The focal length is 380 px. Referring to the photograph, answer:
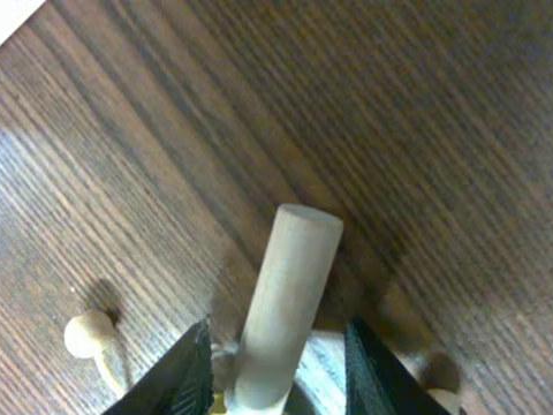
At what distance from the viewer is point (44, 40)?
96 millimetres

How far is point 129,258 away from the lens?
102mm

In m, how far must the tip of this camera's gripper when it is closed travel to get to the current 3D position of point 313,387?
0.021

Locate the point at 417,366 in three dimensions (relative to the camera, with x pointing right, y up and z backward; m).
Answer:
(0.037, -0.042, -0.099)

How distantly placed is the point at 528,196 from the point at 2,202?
139 mm

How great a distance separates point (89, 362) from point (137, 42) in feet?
0.296

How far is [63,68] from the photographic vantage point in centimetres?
9.7

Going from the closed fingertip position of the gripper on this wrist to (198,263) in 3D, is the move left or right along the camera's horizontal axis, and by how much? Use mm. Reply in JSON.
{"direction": "left", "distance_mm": 18}

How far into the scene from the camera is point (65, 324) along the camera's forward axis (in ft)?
0.345

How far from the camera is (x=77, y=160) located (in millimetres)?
99

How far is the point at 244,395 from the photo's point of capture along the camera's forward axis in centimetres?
9.2

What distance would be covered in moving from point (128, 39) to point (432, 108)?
79 millimetres

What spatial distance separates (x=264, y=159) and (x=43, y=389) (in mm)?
94

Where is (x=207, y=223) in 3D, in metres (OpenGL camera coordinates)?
(-0.018, -0.004, -0.099)

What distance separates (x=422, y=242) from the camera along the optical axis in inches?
3.75

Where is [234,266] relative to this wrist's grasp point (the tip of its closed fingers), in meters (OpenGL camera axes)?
(-0.008, 0.019, -0.005)

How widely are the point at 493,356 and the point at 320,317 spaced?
0.149 feet

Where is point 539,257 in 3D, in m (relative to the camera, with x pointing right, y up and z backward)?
(0.065, -0.012, -0.094)

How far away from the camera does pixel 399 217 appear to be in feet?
0.312

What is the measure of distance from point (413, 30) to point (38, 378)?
140mm

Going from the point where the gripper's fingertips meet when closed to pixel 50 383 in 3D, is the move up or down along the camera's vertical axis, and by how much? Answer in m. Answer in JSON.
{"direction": "down", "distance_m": 0.018}

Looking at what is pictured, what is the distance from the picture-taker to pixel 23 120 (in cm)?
9.9
